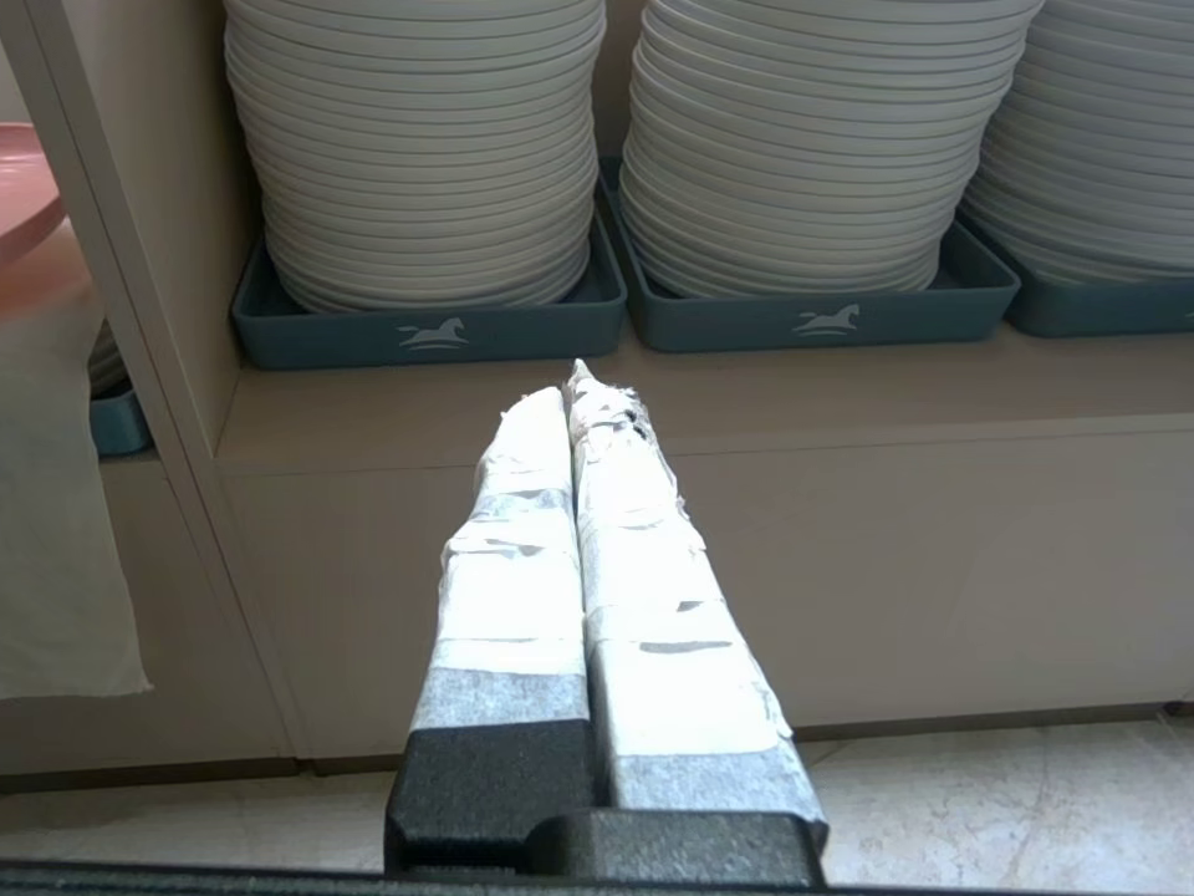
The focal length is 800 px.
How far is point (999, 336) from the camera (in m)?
0.55
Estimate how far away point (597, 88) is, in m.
0.64
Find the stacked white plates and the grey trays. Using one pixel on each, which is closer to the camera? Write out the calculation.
Stacked white plates: pixel (419, 137), depth ≈ 45.4 cm
Grey trays: pixel (430, 330), depth ≈ 52.2 cm
Compare the depths: 45.4 < 52.2
Closer to the camera: stacked white plates
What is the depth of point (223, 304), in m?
0.50
